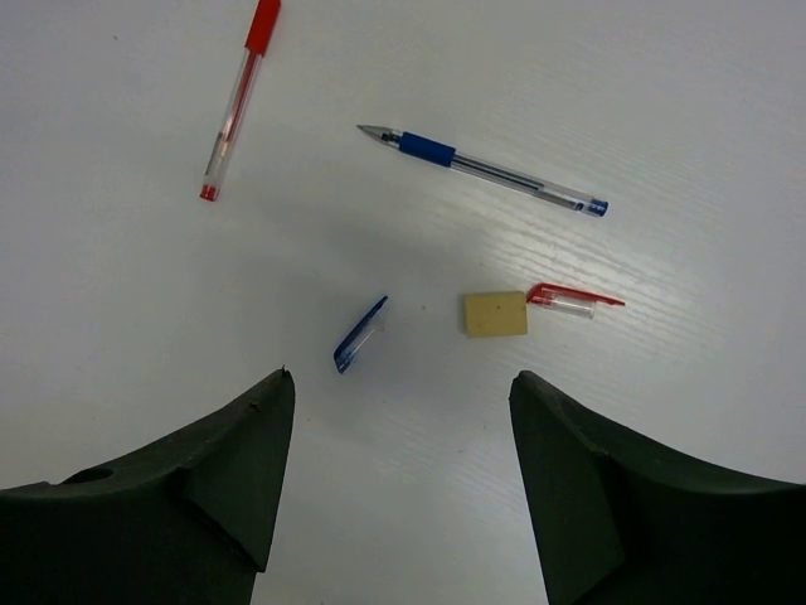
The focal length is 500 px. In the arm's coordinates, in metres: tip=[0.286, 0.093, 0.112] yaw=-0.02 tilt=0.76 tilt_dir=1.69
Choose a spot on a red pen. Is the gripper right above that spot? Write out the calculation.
Red pen: pixel (242, 95)
Going straight down, the gripper lands at: (433, 322)
Error right in the image ≈ -0.106 m
Error up in the image ≈ 0.125 m
Image right, in the arm's axes = (cos(yaw), sin(yaw)) = (cos(-0.02), sin(-0.02)) = (1.000, -0.020)
Image up, in the arm's axes = (-sin(yaw), cos(yaw)) = (0.020, 1.000)
Move = error right × image right + error up × image up = -0.106 × (1.000, -0.020) + 0.125 × (0.020, 1.000) = (-0.103, 0.127) m
Target = tip + move = (0.286, 0.093) + (-0.103, 0.127) = (0.183, 0.220) m
Distance to move = √((-0.103)² + 0.127²) = 0.164 m
Lined up (within 0.02 m)? 0.164 ≥ 0.02, so no
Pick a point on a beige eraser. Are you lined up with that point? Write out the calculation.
Beige eraser: pixel (496, 314)
Going straight down, the gripper lands at: (433, 322)
Error right in the image ≈ 0.035 m
Error up in the image ≈ 0.006 m
Image right, in the arm's axes = (cos(yaw), sin(yaw)) = (cos(-0.02), sin(-0.02)) = (1.000, -0.020)
Image up, in the arm's axes = (-sin(yaw), cos(yaw)) = (0.020, 1.000)
Move = error right × image right + error up × image up = 0.035 × (1.000, -0.020) + 0.006 × (0.020, 1.000) = (0.035, 0.005) m
Target = tip + move = (0.286, 0.093) + (0.035, 0.005) = (0.321, 0.098) m
Distance to move = √(0.035² + 0.005²) = 0.035 m
Lined up (within 0.02 m)? 0.035 ≥ 0.02, so no
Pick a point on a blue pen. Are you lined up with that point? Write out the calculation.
Blue pen: pixel (409, 144)
Going straight down, the gripper lands at: (433, 322)
Error right in the image ≈ -0.012 m
Error up in the image ≈ 0.096 m
Image right, in the arm's axes = (cos(yaw), sin(yaw)) = (cos(-0.02), sin(-0.02)) = (1.000, -0.020)
Image up, in the arm's axes = (-sin(yaw), cos(yaw)) = (0.020, 1.000)
Move = error right × image right + error up × image up = -0.012 × (1.000, -0.020) + 0.096 × (0.020, 1.000) = (-0.010, 0.096) m
Target = tip + move = (0.286, 0.093) + (-0.010, 0.096) = (0.276, 0.189) m
Distance to move = √((-0.010)² + 0.096²) = 0.097 m
Lined up (within 0.02 m)? 0.097 ≥ 0.02, so no
